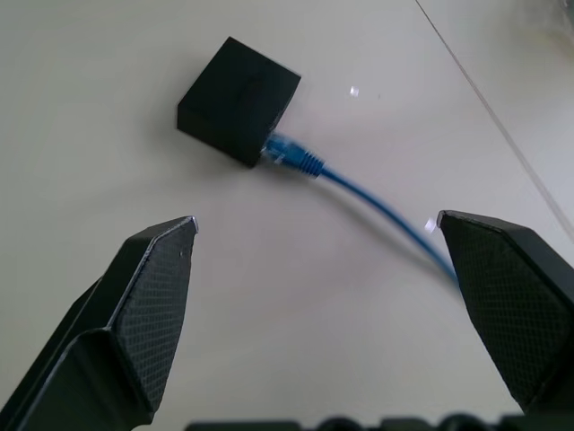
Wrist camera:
The point at (406, 285) nearer to the lens than the point at (522, 161)? Answer: yes
If you measured from the camera, how much farther would the point at (512, 155) be than the point at (122, 290)? Tell me briefly. Answer: Roughly 199 mm.
Depth estimate for the point at (501, 319), please. Tell me briefly. Answer: Estimated at 74 mm.
What distance is the point at (115, 400) from the camera at? Tell me briefly. Answer: The point at (115, 400) sits about 64 mm away.
Compute the depth of the point at (549, 335) in camera coordinates. Tell me briefly. Answer: Somewhere near 62 mm.
what is distance between the point at (512, 155) and the point at (549, 335)
Tell me briefly. Answer: Roughly 246 mm in a straight line.
